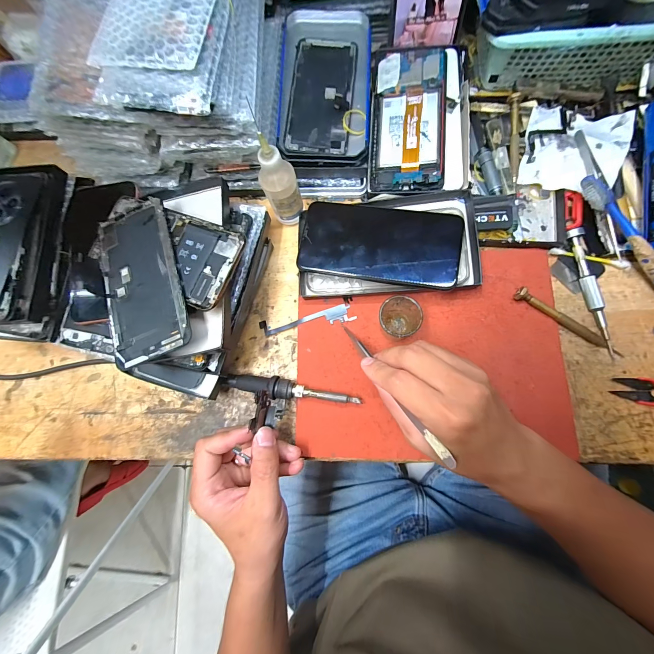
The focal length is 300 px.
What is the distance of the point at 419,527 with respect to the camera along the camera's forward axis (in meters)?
0.399

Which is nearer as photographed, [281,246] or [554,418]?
[554,418]

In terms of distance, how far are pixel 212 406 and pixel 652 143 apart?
19.06 inches

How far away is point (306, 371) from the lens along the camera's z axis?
306mm

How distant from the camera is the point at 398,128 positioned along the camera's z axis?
0.316 m

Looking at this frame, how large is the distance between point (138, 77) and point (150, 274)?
0.146 metres

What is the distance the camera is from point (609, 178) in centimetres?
29.6

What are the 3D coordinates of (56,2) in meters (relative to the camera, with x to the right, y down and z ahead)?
(-0.223, -0.268, 0.250)

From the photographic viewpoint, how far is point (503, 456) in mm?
224

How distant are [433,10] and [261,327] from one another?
0.370 metres

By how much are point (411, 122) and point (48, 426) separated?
49.5cm

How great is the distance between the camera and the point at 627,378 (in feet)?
0.921

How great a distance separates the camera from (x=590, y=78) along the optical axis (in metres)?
0.315

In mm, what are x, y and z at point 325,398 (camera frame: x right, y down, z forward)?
(-1, 69, 291)

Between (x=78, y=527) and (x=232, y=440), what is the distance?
1.014 metres

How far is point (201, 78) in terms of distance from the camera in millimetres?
223

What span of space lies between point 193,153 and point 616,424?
18.19 inches

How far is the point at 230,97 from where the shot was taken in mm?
245

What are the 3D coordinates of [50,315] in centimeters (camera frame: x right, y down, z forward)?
(-28.5, -1.2, 31.3)

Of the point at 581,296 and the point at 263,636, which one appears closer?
the point at 263,636

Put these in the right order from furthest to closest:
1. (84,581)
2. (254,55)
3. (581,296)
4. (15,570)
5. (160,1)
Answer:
(84,581)
(15,570)
(581,296)
(254,55)
(160,1)

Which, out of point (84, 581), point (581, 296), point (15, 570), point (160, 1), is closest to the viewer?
point (160, 1)
